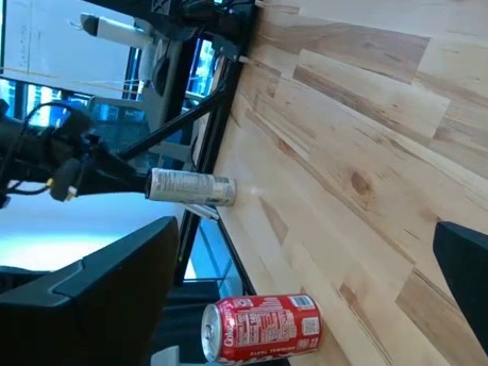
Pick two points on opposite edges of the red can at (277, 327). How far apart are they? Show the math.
Real size ≈ 13.3 cm
Endpoints: (201, 331), (322, 326)
Size in pixels = √((322 - 201)² + (331 - 326)²) = 121 px
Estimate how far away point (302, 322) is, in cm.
37.4
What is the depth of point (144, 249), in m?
0.082
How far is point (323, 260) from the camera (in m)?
0.403
